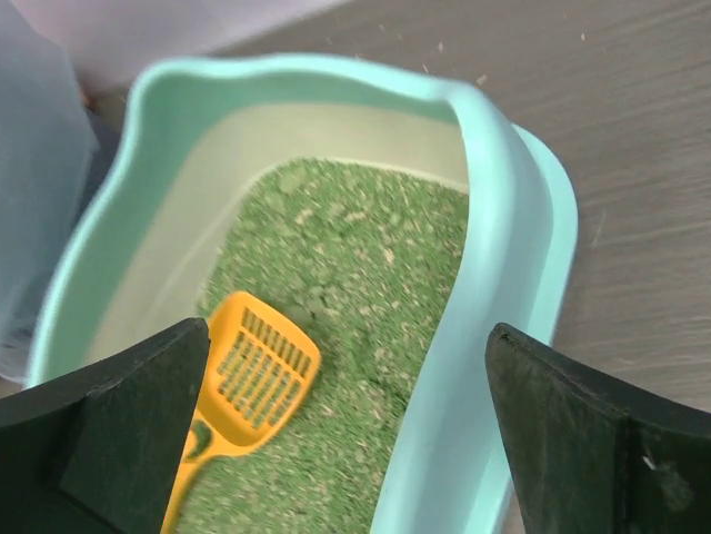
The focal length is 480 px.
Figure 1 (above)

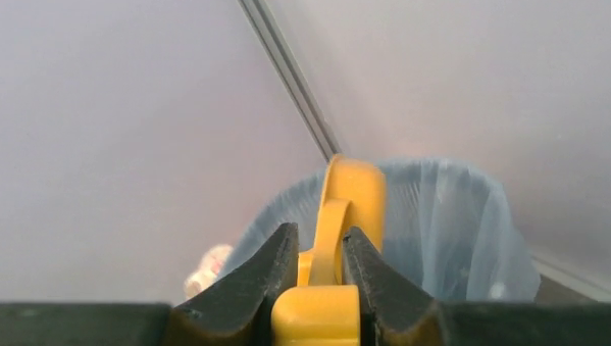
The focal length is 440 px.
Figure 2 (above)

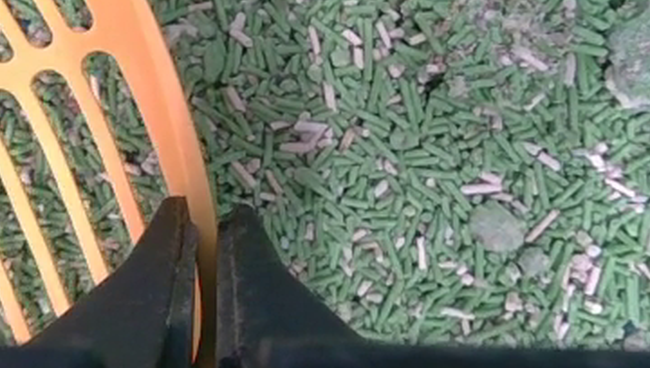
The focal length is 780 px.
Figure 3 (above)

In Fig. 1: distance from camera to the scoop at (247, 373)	40.2 centimeters.
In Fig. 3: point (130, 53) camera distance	13.1 centimeters.
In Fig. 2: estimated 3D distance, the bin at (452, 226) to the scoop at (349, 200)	21.4 centimeters.
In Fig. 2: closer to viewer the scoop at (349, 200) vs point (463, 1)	The scoop at (349, 200).
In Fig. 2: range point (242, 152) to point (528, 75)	51.6 centimeters.
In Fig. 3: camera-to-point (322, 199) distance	16.2 centimeters.
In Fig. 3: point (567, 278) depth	16.3 centimeters.
